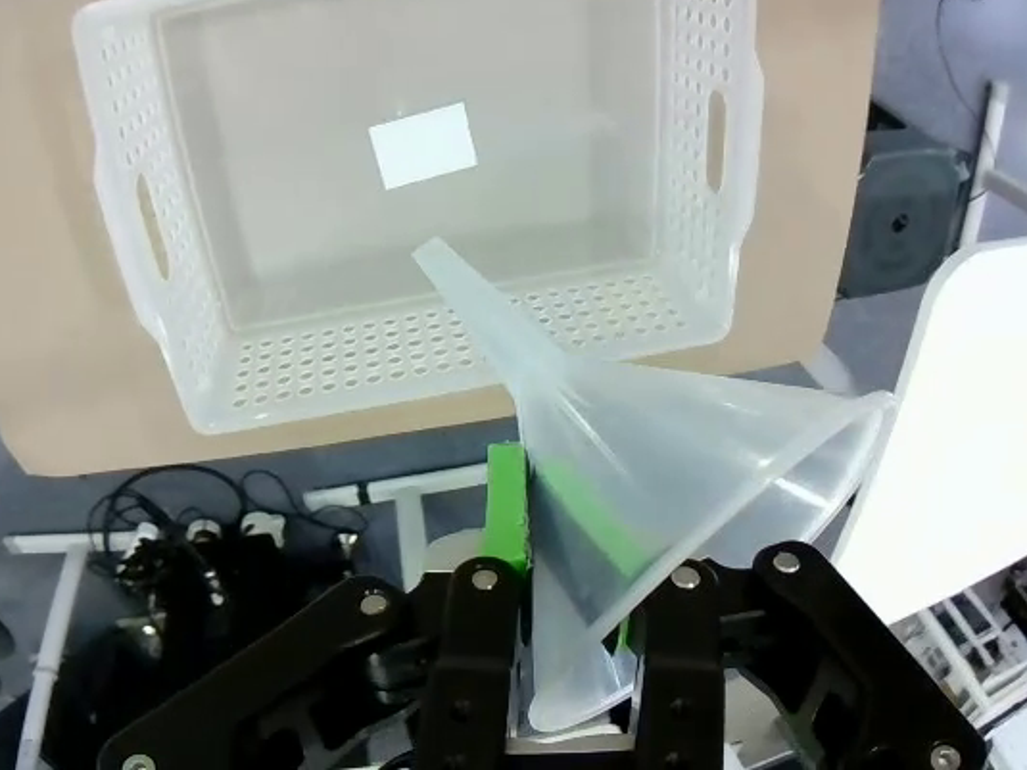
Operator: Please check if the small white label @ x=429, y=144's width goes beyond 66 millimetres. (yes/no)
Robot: No.
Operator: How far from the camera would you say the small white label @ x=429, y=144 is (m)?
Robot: Maybe 0.350 metres.
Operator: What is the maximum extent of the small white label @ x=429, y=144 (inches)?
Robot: I'd say 1.9 inches.
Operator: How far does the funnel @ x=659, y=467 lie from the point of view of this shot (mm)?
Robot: It's about 124 millimetres away.
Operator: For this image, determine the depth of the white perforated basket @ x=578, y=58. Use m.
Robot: Looks like 0.343 metres.
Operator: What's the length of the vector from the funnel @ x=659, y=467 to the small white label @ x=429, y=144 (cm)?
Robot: Approximately 26.5 centimetres.
